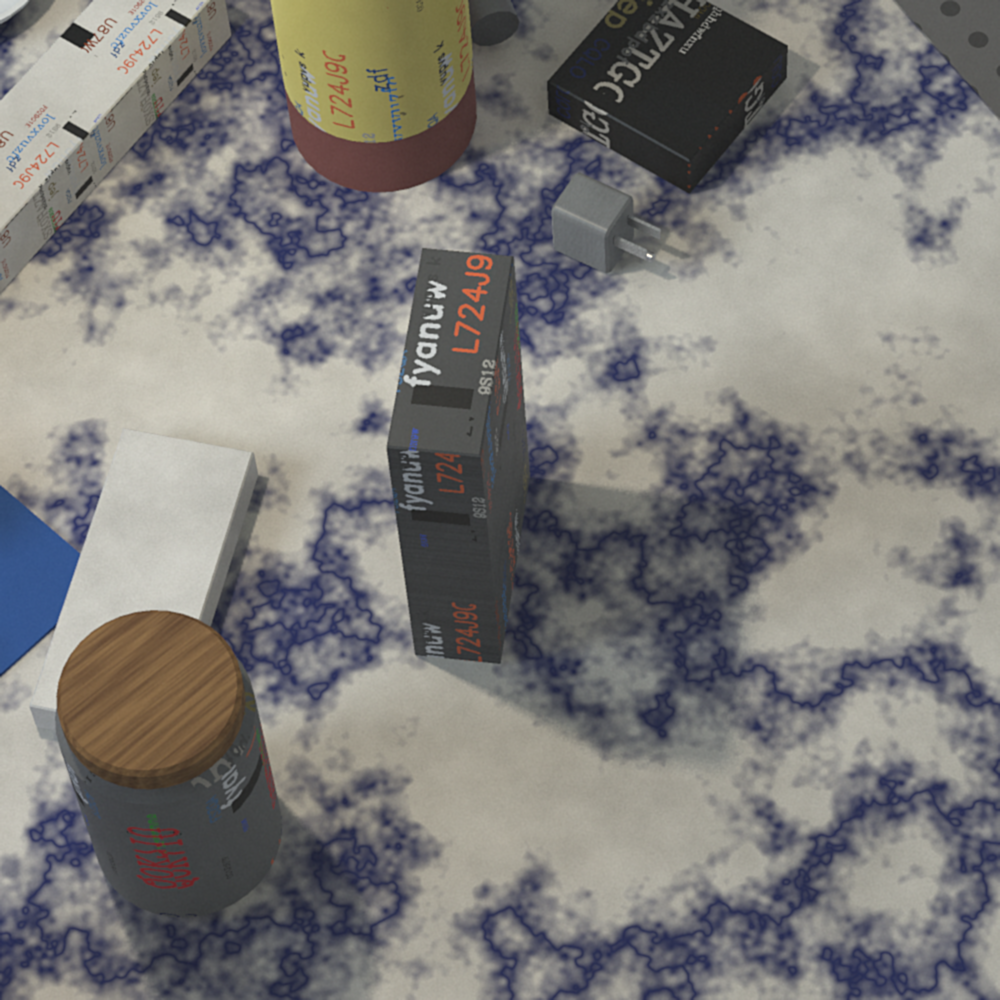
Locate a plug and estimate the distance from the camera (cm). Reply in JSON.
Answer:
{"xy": [597, 224], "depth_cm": 163.7}

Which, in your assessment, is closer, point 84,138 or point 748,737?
point 748,737

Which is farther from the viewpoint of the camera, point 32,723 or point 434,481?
point 32,723

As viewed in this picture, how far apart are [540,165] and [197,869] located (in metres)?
0.405

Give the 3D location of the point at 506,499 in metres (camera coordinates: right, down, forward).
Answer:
(0.003, 0.000, 1.524)

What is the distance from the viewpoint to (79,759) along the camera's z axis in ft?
4.638

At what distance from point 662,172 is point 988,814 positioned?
0.351m

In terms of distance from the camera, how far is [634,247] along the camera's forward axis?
5.384 ft

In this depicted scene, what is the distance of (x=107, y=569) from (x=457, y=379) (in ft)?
0.732

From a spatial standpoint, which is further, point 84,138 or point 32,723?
point 84,138

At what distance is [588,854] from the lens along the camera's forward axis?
1.521m

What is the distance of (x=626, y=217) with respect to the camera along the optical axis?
1.649m

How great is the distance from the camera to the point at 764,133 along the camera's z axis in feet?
5.579

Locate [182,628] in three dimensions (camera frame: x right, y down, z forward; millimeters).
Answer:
(-125, 50, 1429)

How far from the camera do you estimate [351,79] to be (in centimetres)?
161.8

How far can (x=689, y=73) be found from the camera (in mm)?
1686

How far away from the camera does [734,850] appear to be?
59.80 inches

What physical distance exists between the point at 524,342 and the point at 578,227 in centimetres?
5.7
